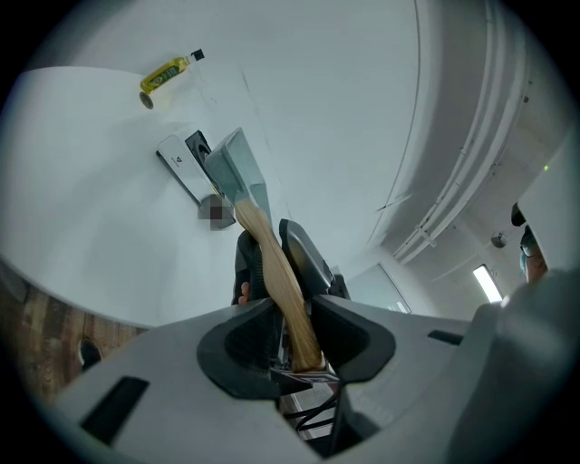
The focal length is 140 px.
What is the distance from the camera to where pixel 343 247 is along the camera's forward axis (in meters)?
1.836

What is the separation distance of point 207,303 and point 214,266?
0.126m

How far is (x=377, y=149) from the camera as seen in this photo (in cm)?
79.3

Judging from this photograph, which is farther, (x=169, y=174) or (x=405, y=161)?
(x=405, y=161)

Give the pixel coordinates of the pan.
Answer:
(234, 168)

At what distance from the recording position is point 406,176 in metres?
1.173

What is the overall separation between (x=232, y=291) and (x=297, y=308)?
15.72 inches

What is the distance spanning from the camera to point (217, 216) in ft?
1.437

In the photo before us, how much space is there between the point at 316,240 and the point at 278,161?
3.032 ft

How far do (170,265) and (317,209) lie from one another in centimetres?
96.6

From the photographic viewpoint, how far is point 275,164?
65.5 cm

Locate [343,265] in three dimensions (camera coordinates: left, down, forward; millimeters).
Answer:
(-991, 636, 2478)

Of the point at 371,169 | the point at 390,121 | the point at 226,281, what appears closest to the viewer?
the point at 226,281

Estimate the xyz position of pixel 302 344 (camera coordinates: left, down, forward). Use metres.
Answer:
(-0.008, 0.079, 0.080)

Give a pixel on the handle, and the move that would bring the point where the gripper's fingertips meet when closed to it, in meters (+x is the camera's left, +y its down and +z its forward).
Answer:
(272, 263), offset (0.022, -0.030, -0.012)

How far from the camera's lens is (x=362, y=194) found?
1.114 m

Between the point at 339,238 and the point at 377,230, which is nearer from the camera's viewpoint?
the point at 339,238

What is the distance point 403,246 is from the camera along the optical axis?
6.664ft

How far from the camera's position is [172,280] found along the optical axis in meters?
0.205
